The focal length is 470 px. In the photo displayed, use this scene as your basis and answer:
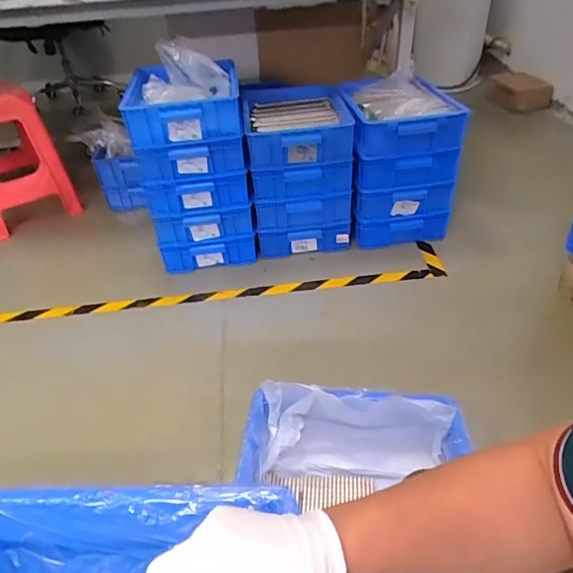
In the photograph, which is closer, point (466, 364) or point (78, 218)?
point (466, 364)

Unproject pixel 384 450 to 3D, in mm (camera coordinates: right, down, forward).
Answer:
(192, 321, 923)

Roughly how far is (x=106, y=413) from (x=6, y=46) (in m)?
2.06

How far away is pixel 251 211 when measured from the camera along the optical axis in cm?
134.9

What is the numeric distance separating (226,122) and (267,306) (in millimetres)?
497

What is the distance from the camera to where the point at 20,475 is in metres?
1.06

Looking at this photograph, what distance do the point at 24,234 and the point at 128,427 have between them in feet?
2.77

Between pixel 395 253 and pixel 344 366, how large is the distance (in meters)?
0.39

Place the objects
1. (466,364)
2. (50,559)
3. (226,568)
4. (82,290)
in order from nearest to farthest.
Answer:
(226,568)
(50,559)
(466,364)
(82,290)

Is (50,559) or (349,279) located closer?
(50,559)

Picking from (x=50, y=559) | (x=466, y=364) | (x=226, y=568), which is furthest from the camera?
(x=466, y=364)

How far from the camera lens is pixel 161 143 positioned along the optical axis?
1.18 meters

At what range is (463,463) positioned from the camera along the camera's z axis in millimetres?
375

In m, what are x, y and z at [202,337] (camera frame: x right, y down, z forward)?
(-0.229, 0.138, 1.284)

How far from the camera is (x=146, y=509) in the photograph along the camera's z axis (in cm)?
48.4

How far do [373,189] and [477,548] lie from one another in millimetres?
1124

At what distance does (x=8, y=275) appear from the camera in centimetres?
158.6

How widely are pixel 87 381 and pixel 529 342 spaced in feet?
3.79

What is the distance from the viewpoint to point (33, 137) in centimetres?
149.8

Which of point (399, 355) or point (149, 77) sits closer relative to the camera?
point (149, 77)

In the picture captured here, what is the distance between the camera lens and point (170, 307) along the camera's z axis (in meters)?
1.29

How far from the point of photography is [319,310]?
1.33 metres

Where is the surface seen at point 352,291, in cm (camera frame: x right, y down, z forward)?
(19.0, 1.4, 135.3)
